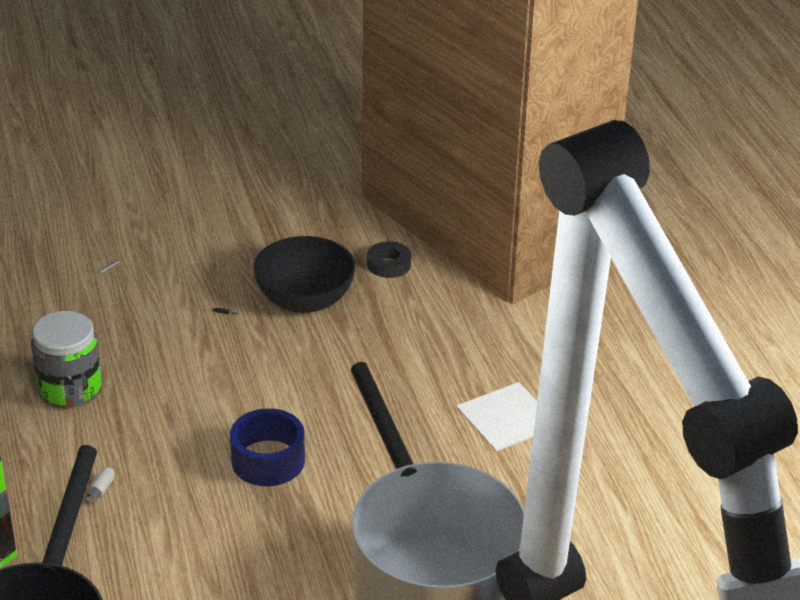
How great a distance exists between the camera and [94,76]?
9.787ft

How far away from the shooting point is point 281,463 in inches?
86.23

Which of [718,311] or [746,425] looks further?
[718,311]

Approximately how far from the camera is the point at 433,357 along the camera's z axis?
2.413 meters

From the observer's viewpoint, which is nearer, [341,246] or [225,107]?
[341,246]

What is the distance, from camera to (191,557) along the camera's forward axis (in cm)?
211.0

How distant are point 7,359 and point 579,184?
112.3 centimetres

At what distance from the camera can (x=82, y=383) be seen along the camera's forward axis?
2.294m

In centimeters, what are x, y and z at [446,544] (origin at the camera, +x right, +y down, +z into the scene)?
(5.6, 29.5, 212.9)

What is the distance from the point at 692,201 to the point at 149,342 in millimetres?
874

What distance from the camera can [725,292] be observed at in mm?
2540

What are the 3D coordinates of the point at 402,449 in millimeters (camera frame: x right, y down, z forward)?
(3, 177, 2092)

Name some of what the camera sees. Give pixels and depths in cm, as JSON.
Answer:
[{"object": "pot", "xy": [429, 523], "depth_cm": 213.6}, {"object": "bowl", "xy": [304, 273], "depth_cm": 254.2}]

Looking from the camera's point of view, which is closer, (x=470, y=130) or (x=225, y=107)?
(x=470, y=130)

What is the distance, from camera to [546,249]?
8.187ft

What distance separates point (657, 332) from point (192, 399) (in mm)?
957

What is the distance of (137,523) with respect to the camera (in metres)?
2.154

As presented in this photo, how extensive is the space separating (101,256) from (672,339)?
126.5 centimetres
